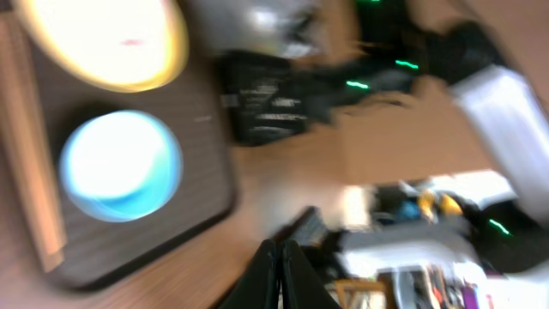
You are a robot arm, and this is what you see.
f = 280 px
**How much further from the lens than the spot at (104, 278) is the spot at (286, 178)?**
14.3 inches.

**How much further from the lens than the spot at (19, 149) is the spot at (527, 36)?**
16.1 inches.

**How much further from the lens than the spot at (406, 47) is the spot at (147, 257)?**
2.1 inches.

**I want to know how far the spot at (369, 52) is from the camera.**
12.7 inches.

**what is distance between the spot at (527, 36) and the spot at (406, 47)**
24.5 inches.

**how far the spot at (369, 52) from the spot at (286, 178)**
16.0 inches.

